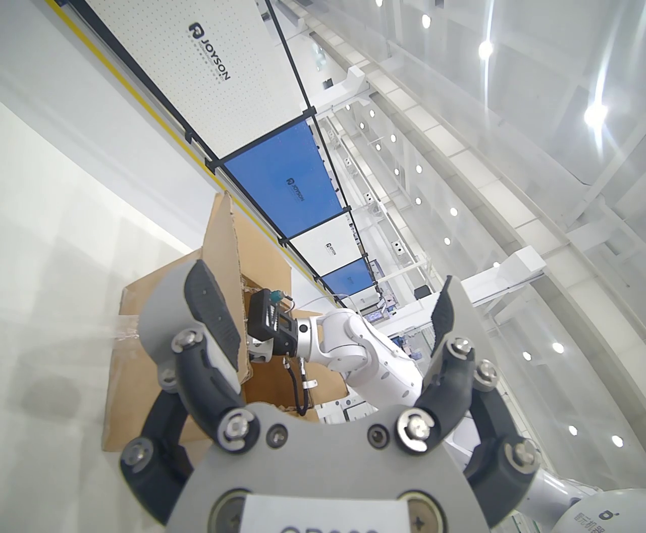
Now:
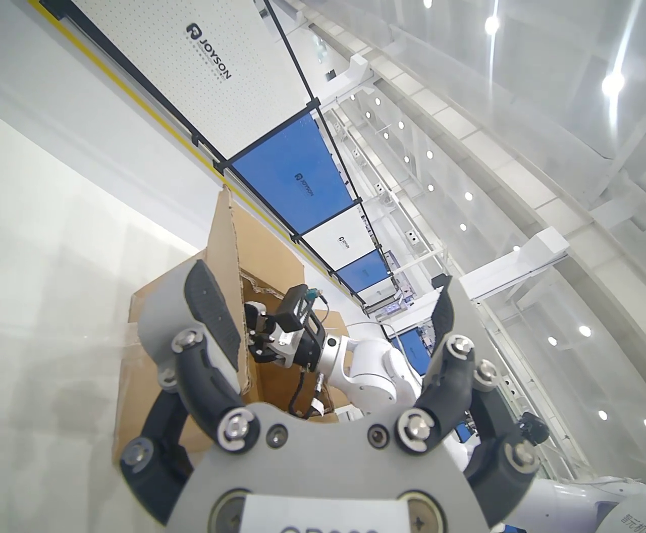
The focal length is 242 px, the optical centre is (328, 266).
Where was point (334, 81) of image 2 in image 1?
[331, 89]
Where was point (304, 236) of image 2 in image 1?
[291, 240]
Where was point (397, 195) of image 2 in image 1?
[385, 206]
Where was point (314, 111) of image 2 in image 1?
[309, 118]
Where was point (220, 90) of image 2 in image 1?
[218, 90]
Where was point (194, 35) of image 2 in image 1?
[196, 34]
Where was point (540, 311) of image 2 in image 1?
[516, 326]
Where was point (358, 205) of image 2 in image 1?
[347, 213]
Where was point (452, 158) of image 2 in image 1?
[440, 174]
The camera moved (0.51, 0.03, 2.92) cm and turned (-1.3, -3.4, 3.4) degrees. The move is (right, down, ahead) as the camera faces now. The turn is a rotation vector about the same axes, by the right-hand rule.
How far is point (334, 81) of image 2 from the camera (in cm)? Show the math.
In image 1: (331, 89)
Lens distortion: too large to triangulate
Depth by eye: about 932.5 cm
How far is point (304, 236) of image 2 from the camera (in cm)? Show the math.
In image 1: (291, 240)
Lens distortion: small
With the camera's turn undone = (291, 240) rotated by (1.3, 3.4, -3.4) degrees = (304, 236)
Parallax in x = 304 - 304 = 0 px, too small to triangulate
Depth by eye: about 353.9 cm
